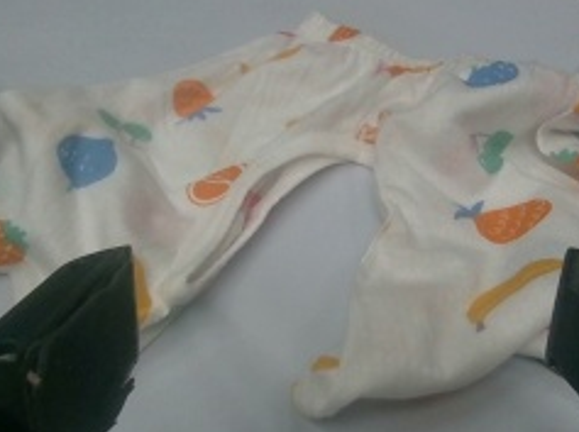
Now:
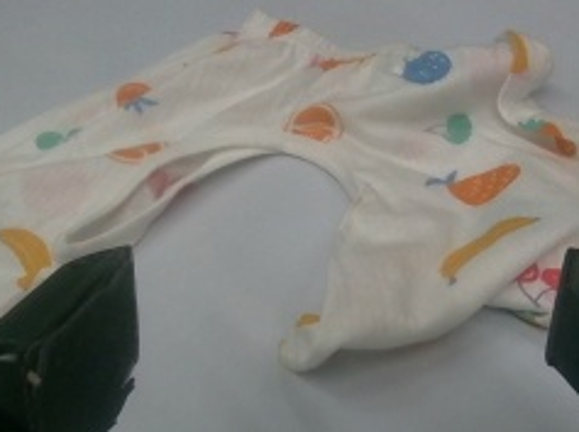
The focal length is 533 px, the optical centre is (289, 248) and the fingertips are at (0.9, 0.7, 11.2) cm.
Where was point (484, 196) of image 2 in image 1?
[512, 233]
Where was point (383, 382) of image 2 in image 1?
out of view
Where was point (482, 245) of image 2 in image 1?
[512, 288]
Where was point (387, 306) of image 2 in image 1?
[411, 353]
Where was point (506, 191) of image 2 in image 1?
[537, 229]
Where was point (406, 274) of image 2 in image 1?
[432, 318]
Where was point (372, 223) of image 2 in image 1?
[397, 258]
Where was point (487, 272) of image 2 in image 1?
[517, 318]
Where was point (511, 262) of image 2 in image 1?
[543, 308]
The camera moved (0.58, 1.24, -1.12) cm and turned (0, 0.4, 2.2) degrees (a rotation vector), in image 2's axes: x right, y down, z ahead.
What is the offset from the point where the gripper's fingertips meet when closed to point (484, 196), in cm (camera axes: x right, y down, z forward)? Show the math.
In image 1: (512, 233)
Lens distortion: small
Without the rotation = (512, 233) rotated by (0, -0.4, -2.2) degrees = (507, 225)
Disparity in y = 225 - 196 = 29 px
Pixels from centre = 225 - 248 = -23 px
Depth = (focal length · move down - pixels from centre · move ahead) / disparity = (533 · 1.24 - (-23) · (-1.12)) / 29 = (660.92 - 25.76) / 29 = 635.16 / 29 = 21.9 cm
Right of the camera = (x - centre x) · depth / focal length = (484 - 289) · 21.9 / 533 = 8.0 cm
Down from the camera = (y - centre y) · depth / focal length = (196 - 248) · 21.9 / 533 = -2.1 cm
Offset = (right, down, depth) - fingertips = (8.0, -2.1, 21.9) - (0.9, 0.7, 11.2) = (7.1, -2.8, 10.7) cm
Would the fingertips close on that exact spot? no
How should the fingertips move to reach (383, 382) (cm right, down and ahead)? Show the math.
In image 1: out of view, so can't triangulate
Depth ≈ 18.5 cm
Right of the camera = (x - centre x) · depth / focal length = (383 - 289) · 18.5 / 533 = 3.3 cm
Down from the camera = (y - centre y) · depth / focal length = (382 - 248) · 18.5 / 533 = 4.7 cm
Offset = (right, down, depth) - fingertips = (3.3, 4.7, 18.5) - (0.9, 0.7, 11.2) = (2.4, 4.0, 7.3) cm
Would the fingertips close on that exact spot? no
